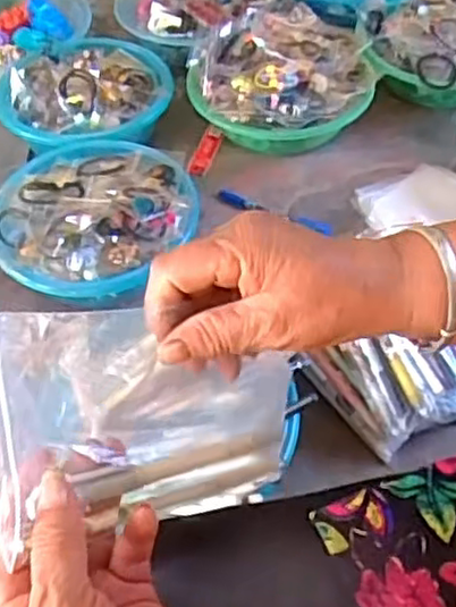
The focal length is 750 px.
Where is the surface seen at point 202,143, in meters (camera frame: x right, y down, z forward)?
(-0.035, -0.218, 1.015)

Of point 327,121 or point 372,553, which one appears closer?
point 372,553

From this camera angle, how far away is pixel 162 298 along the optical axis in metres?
0.35

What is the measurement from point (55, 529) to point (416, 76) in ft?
2.77

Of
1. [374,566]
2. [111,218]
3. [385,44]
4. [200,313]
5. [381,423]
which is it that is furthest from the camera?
[385,44]

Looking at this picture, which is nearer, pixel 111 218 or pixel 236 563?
pixel 236 563

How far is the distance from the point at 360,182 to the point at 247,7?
1.070 ft

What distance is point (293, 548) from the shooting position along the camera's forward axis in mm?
468

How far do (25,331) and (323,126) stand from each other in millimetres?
675

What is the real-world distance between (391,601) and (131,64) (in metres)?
0.79

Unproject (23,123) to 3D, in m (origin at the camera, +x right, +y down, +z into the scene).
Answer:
(-0.257, -0.226, 0.929)

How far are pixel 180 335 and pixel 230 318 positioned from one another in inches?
0.98

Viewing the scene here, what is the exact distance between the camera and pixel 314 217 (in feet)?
3.07

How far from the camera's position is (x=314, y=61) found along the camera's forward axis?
3.103 ft

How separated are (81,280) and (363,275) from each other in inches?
18.84

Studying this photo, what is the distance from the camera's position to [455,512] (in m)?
0.47

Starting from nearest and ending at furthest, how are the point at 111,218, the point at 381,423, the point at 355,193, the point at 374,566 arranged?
the point at 374,566 < the point at 381,423 < the point at 111,218 < the point at 355,193

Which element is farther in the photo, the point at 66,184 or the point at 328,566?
the point at 66,184

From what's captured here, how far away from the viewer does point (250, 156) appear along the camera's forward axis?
1.00m

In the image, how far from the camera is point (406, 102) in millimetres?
1023

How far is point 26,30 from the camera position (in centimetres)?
113.5

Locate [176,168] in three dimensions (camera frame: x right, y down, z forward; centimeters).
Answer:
(-5.9, -15.5, 85.6)

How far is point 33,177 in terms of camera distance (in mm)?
851
